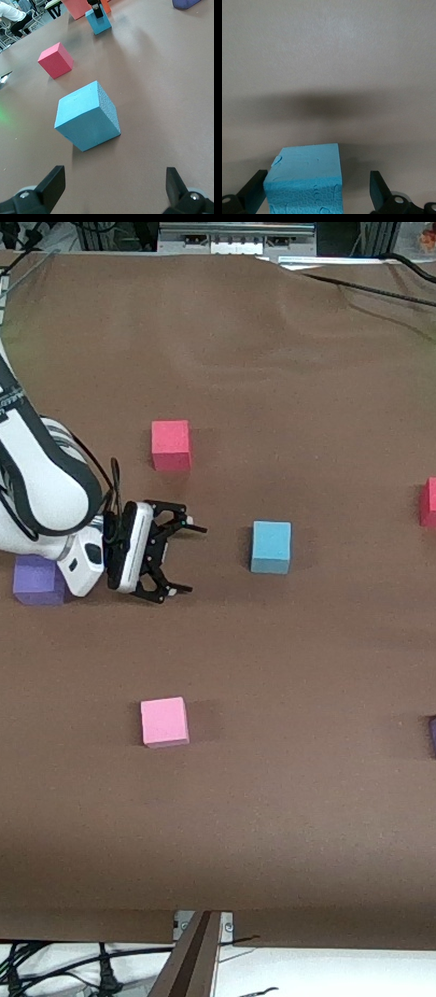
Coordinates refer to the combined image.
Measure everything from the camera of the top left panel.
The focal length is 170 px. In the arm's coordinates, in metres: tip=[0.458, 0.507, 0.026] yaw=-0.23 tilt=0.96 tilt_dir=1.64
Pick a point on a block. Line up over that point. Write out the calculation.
Block: pixel (88, 116)
Spot straight below the gripper: (130, 182)
Gap right in the picture ~ -0.031 m
Gap up in the picture ~ 0.064 m
Picture right, in the arm's axes = (cos(yaw), sin(yaw)) = (cos(-0.23), sin(-0.23)) = (0.974, -0.228)
Picture up, in the arm's axes = (-sin(yaw), cos(yaw)) = (0.228, 0.974)
Move = gap right * picture right + gap up * picture up = -0.031 * (0.974, -0.228) + 0.064 * (0.228, 0.974) = (-0.016, 0.069) m
Goal = tip + move = (0.458, 0.507) + (-0.016, 0.069) = (0.442, 0.576) m
Distance to move = sqrt((-0.016)**2 + 0.069**2) = 0.071 m
Lined up before the move (within 0.02 m)? 0.071 >= 0.02, so no
